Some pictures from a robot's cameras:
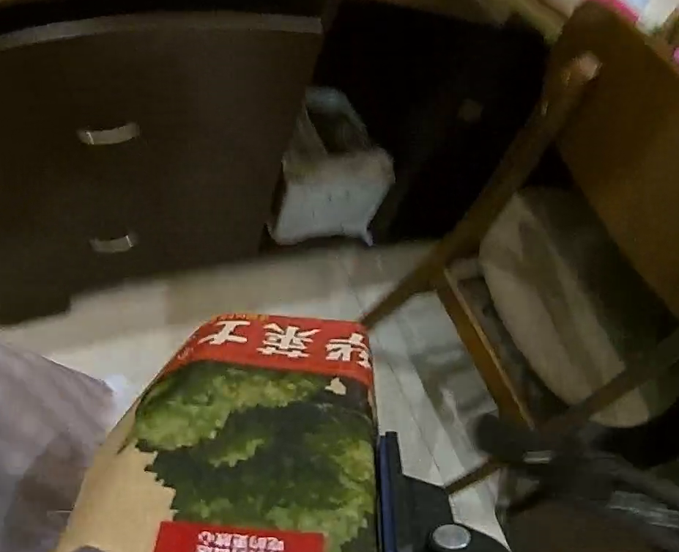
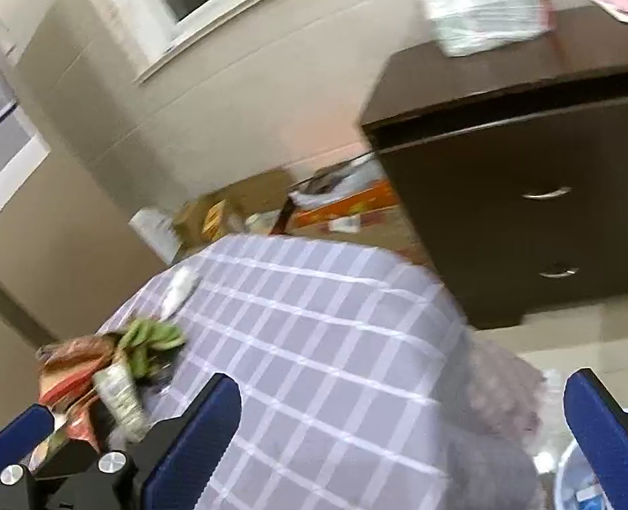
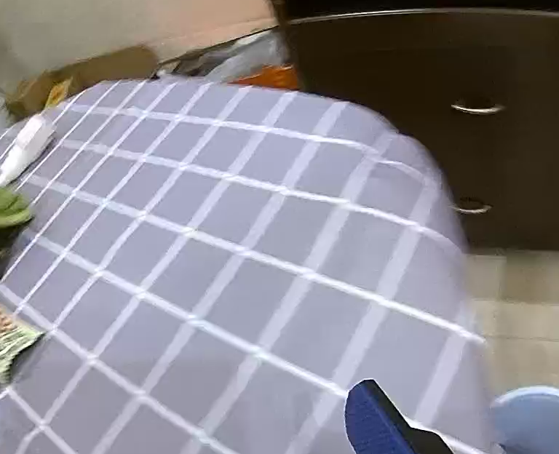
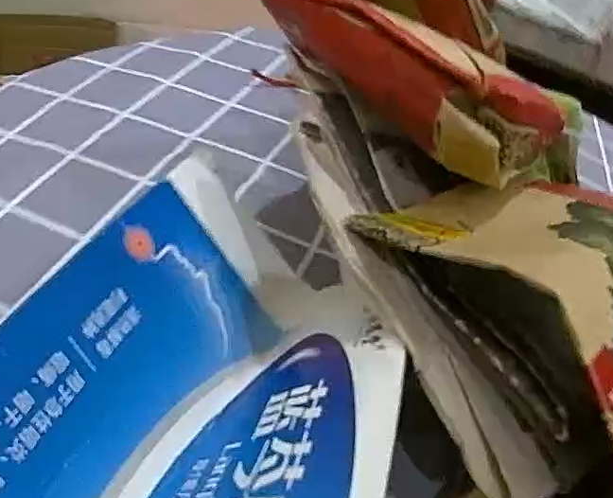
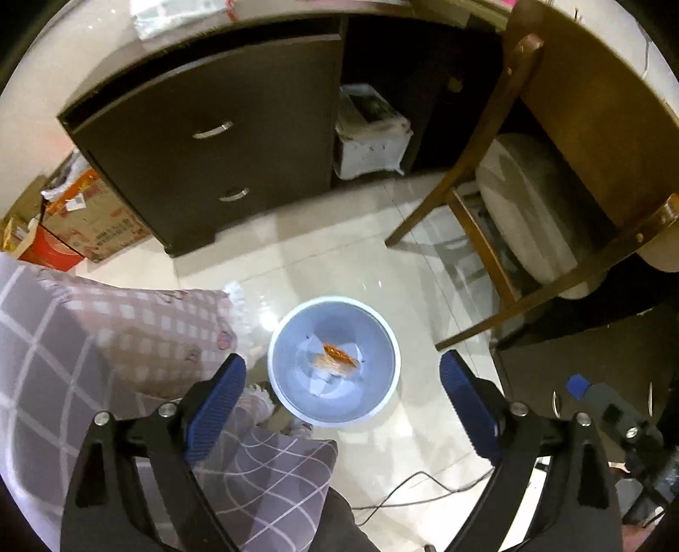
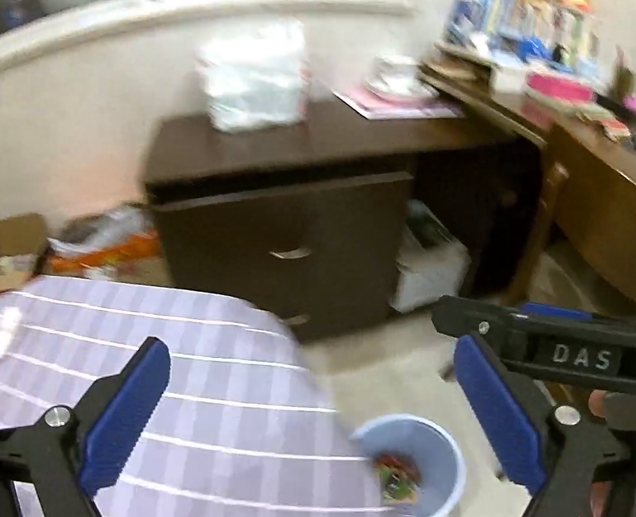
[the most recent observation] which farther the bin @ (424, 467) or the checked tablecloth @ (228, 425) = The bin
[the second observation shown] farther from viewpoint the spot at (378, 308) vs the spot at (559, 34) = The spot at (559, 34)
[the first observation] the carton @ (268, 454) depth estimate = 8.0 cm
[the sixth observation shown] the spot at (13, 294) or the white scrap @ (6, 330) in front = The white scrap @ (6, 330)
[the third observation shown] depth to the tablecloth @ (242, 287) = 19.1 cm
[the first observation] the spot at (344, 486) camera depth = 7.6 cm
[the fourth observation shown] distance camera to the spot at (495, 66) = 14.6 cm
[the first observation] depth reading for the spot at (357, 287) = 106.9 cm
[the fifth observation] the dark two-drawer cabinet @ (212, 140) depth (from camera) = 45.6 cm
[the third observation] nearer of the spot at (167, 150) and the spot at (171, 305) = The spot at (171, 305)
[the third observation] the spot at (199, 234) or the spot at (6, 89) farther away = The spot at (6, 89)
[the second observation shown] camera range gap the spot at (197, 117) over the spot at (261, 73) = 19.7 cm
